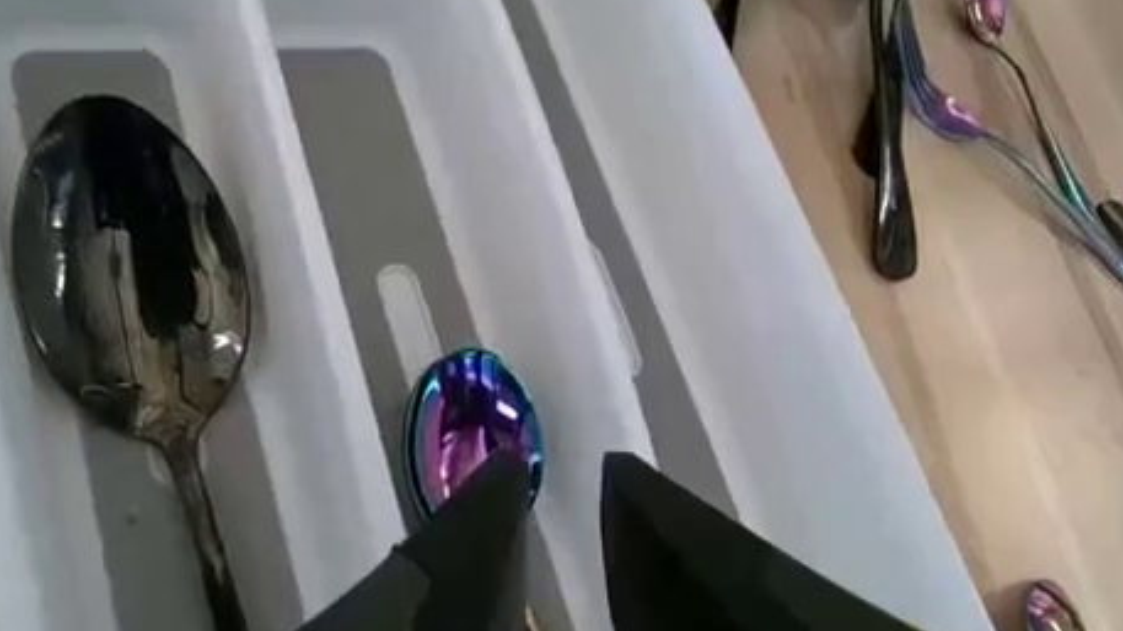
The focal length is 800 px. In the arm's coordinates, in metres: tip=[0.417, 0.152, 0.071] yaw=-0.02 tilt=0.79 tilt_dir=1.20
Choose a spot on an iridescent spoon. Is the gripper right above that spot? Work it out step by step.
Iridescent spoon: pixel (468, 430)
Spot straight below the gripper: (426, 557)
Gap right in the image ≈ 0.002 m
Gap up in the image ≈ 0.023 m
Image right, in the arm's axes = (cos(yaw), sin(yaw)) = (cos(-0.02), sin(-0.02)) = (1.000, -0.020)
Image up, in the arm's axes = (-sin(yaw), cos(yaw)) = (0.020, 1.000)
Move = gap right × image right + gap up × image up = 0.002 × (1.000, -0.020) + 0.023 × (0.020, 1.000) = (0.002, 0.023) m
Goal = tip + move = (0.417, 0.152) + (0.002, 0.023) = (0.419, 0.175) m
Length of the move = √(0.002² + 0.023²) = 0.023 m
Lined up (within 0.02 m)? 0.023 ≥ 0.02, so no
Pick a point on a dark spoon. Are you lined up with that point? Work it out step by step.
Dark spoon: pixel (133, 259)
Spot straight below the gripper: (426, 557)
Gap right in the image ≈ -0.067 m
Gap up in the image ≈ 0.050 m
Image right, in the arm's axes = (cos(yaw), sin(yaw)) = (cos(-0.02), sin(-0.02)) = (1.000, -0.020)
Image up, in the arm's axes = (-sin(yaw), cos(yaw)) = (0.020, 1.000)
Move = gap right × image right + gap up × image up = -0.067 × (1.000, -0.020) + 0.050 × (0.020, 1.000) = (-0.066, 0.051) m
Goal = tip + move = (0.417, 0.152) + (-0.066, 0.051) = (0.351, 0.203) m
Length of the move = √((-0.066)² + 0.051²) = 0.083 m
Lined up (within 0.02 m)? 0.083 ≥ 0.02, so no
